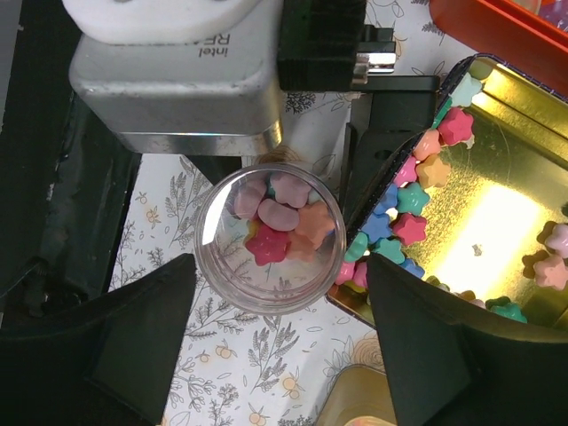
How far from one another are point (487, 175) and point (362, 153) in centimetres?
13.8

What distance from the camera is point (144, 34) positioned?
0.218 ft

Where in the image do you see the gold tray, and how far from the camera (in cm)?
(484, 240), 25.5 cm

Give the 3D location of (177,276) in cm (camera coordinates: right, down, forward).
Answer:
(-3.8, 2.1, 12.4)

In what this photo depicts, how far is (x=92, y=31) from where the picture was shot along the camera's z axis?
0.221 feet

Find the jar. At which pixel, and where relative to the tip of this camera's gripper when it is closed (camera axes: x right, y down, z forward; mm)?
[268, 267], offset (-8, 10, 51)

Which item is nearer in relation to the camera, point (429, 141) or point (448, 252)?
point (429, 141)

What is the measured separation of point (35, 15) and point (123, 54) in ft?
0.944

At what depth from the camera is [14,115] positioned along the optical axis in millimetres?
285

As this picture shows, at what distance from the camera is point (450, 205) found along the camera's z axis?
0.829 feet

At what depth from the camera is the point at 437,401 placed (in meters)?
0.080

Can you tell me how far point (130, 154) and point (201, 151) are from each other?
0.226 meters

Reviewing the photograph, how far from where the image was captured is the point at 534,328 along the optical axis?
0.073 meters

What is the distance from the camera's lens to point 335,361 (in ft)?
0.941

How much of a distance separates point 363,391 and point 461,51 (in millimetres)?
252

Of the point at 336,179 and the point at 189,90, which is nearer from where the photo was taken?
the point at 189,90

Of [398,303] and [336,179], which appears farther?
[336,179]

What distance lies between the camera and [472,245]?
0.841 ft

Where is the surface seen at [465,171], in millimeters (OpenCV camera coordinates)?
(129, -32, 247)
